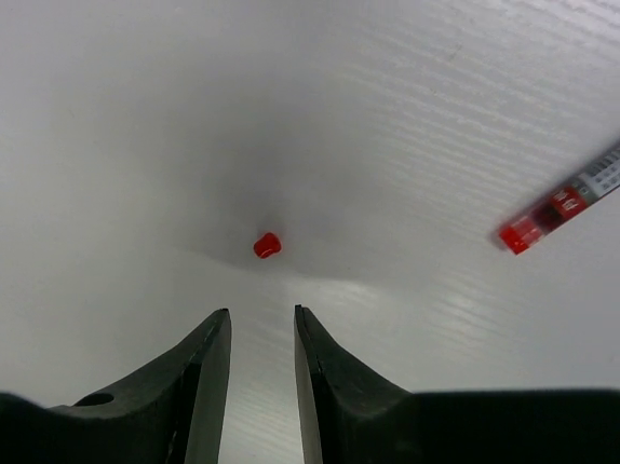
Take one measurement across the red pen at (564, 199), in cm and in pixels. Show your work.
Physical size ≈ 1.0 cm
Edge pixels: (557, 188), (575, 215)
Size in the image = √((575 - 557)² + (215 - 188)²) = 32 px
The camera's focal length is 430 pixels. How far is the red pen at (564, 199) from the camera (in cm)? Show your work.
Distance from the camera = focal length · physical size / size in the image = 430 · 1.0 / 32 = 13.4 cm
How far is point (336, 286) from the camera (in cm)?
16.8
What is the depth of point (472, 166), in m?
0.141
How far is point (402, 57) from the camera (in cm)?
13.1
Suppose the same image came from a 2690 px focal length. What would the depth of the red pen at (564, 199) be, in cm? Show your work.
Distance from the camera = focal length · physical size / size in the image = 2690 · 1.0 / 32 = 84.1 cm
